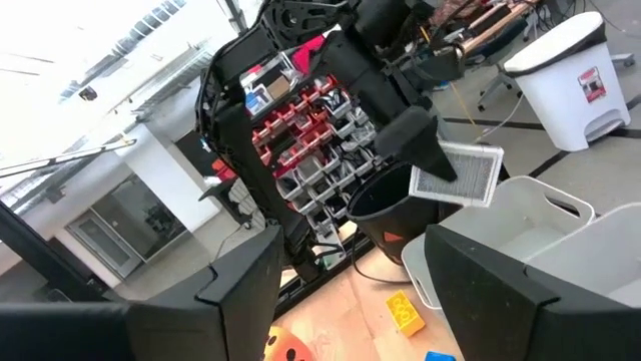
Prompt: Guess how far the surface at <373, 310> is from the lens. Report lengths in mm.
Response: 518mm.

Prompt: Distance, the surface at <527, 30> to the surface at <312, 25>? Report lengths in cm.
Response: 319.7cm.

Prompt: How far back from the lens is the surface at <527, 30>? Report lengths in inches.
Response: 108.1in.

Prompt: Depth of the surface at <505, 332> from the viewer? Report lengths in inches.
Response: 2.6in.

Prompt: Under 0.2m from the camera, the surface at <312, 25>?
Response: No.

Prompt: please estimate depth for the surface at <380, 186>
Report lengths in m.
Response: 0.626m.

